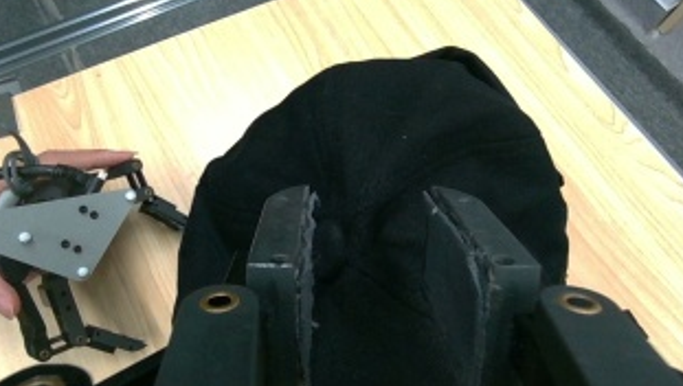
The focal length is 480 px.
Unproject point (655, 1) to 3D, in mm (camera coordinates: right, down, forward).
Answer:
(847, -519, 1305)

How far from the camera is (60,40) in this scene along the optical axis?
1205 millimetres

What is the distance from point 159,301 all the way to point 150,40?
42.06 inches

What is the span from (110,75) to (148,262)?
7.54 inches

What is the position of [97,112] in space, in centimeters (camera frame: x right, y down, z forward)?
(-22.3, -7.3, 42.9)

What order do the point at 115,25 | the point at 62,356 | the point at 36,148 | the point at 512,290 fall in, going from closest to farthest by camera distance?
1. the point at 512,290
2. the point at 62,356
3. the point at 36,148
4. the point at 115,25

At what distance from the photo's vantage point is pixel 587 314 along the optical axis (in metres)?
0.067

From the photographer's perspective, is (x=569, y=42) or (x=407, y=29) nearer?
(x=407, y=29)

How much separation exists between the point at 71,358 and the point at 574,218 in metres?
0.427

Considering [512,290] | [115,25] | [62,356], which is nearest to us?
[512,290]

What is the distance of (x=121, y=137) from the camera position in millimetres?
421

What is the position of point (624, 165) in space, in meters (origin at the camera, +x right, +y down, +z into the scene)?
(0.268, -0.026, 0.458)

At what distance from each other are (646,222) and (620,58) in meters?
1.080

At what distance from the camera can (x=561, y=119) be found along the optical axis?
1.549ft

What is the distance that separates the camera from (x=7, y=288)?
277mm

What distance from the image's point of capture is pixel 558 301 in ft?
0.229

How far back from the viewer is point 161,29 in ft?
4.159

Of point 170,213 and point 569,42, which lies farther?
point 569,42

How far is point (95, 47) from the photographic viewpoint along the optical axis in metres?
1.219

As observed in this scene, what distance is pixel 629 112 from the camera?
4.097ft

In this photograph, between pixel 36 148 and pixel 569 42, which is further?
pixel 569 42

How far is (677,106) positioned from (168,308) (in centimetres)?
139.2

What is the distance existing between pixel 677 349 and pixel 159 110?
0.487 m
